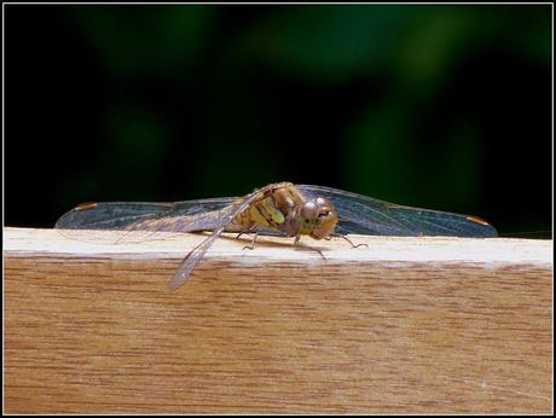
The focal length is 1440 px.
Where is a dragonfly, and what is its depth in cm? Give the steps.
Position in the image: (273, 218)
Edges: (56, 225), (480, 218)
Size in the image = √((480 - 56)² + (225 - 218)²) = 424 px
Physical size ≈ 5.3 cm
Distance = focal length · physical size / size in the image = 1440 · 5.3 / 424 = 18.0 cm
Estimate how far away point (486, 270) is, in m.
0.15
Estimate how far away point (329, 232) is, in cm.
17.2
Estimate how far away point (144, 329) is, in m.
0.15
